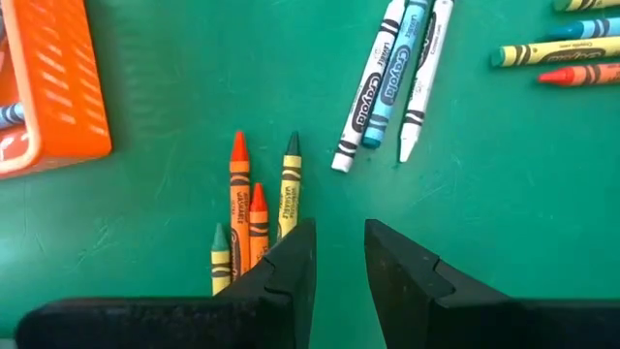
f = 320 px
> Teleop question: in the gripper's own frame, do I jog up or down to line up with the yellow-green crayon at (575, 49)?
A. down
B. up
B.
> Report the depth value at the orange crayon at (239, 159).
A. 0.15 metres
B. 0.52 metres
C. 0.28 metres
A.
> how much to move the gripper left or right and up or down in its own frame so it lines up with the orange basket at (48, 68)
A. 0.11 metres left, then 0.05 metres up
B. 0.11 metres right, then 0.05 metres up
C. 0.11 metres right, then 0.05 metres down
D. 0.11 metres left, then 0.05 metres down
A.
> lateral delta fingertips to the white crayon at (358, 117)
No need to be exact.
0.01 metres right
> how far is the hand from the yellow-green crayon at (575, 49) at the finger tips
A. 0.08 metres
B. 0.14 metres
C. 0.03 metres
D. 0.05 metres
B.
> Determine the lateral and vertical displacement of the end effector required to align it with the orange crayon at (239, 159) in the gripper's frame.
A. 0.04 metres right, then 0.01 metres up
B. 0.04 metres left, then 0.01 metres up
B.
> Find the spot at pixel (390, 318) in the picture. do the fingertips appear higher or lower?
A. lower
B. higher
B.
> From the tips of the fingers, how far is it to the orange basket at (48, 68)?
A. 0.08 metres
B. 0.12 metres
B.
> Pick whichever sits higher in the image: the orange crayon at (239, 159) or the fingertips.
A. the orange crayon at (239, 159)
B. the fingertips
A.
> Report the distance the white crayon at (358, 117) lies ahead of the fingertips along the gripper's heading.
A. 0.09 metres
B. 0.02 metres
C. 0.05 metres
C.
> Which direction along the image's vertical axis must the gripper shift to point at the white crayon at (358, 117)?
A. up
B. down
A.
